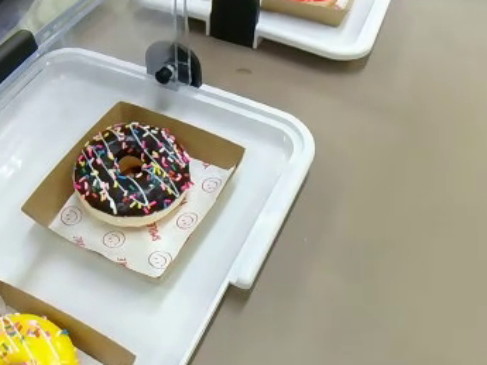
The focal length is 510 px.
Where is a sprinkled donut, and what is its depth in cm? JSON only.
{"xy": [131, 171], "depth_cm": 41.7}
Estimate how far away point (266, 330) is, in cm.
37.6
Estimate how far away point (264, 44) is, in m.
0.559
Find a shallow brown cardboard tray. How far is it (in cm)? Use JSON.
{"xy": [88, 340], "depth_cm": 33.4}
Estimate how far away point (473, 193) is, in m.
0.468
